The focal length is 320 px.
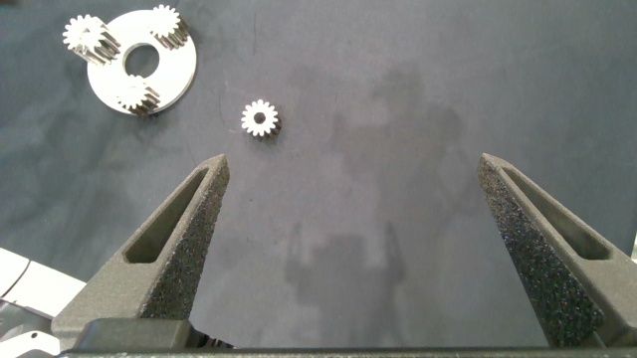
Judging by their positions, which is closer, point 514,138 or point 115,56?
point 514,138

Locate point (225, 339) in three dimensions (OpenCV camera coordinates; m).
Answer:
(-0.111, 0.182, 0.364)

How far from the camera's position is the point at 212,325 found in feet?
1.203

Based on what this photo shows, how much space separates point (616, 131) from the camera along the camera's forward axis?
1.234 feet

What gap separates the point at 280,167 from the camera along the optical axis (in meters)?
0.389

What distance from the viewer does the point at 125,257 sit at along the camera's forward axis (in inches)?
3.10

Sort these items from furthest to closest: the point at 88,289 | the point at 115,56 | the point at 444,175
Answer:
1. the point at 115,56
2. the point at 444,175
3. the point at 88,289

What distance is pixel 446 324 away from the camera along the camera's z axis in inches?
14.00

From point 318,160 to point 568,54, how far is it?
0.332 m

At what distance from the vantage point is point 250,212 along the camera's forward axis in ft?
1.256

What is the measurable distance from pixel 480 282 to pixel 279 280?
8.92 inches

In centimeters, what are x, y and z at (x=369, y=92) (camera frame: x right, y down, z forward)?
(5.7, -10.6, 39.6)

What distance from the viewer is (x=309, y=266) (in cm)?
37.1

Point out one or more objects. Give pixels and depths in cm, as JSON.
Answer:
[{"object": "smaller gear", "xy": [260, 118], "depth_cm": 38.2}, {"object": "white disc", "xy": [179, 75], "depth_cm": 40.3}, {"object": "larger gear", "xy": [85, 38], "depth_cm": 37.8}]

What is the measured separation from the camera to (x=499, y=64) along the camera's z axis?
1.291ft

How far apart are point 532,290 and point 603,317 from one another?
0.96 inches

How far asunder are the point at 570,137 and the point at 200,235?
0.437 m

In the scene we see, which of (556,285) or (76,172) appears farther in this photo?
(76,172)
